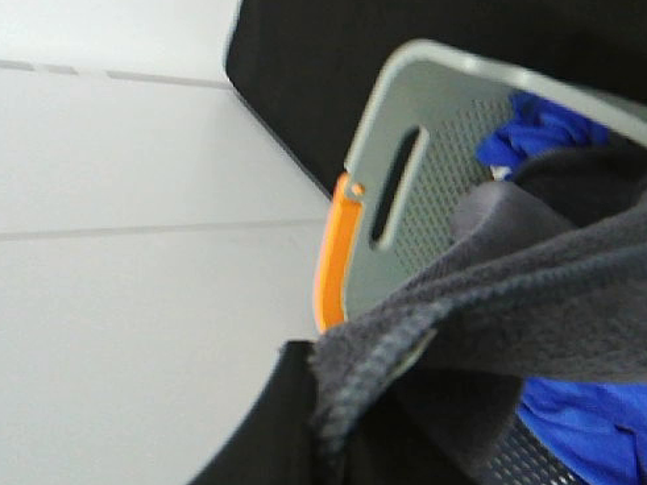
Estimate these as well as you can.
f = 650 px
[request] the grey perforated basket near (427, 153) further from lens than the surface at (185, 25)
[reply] no
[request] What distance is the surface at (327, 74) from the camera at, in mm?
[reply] 847mm
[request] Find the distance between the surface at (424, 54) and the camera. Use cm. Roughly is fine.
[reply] 42cm
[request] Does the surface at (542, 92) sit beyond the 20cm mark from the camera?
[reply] yes
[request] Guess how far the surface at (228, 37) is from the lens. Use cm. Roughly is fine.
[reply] 104cm
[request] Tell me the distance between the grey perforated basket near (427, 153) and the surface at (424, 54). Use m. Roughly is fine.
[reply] 0.12m
